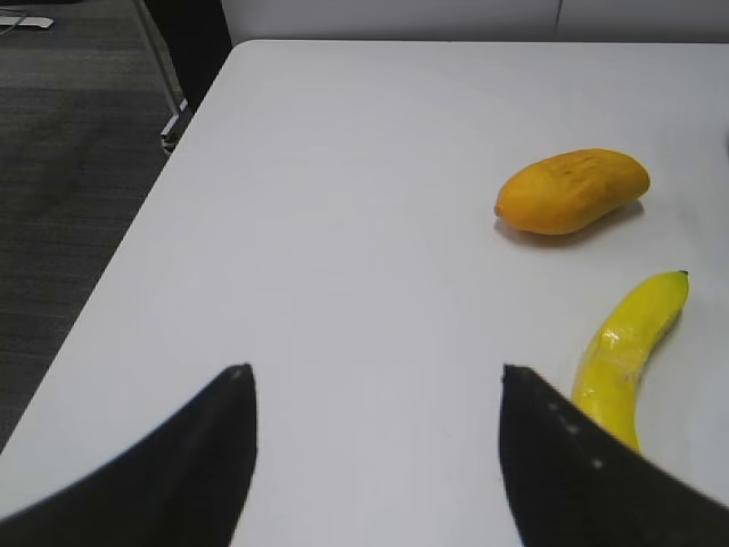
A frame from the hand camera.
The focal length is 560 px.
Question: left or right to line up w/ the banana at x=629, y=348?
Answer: right

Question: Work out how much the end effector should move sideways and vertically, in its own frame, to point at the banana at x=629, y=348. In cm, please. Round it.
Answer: 15 centimeters to the right, then 9 centimeters down

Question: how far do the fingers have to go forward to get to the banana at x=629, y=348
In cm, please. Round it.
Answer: 19 centimeters

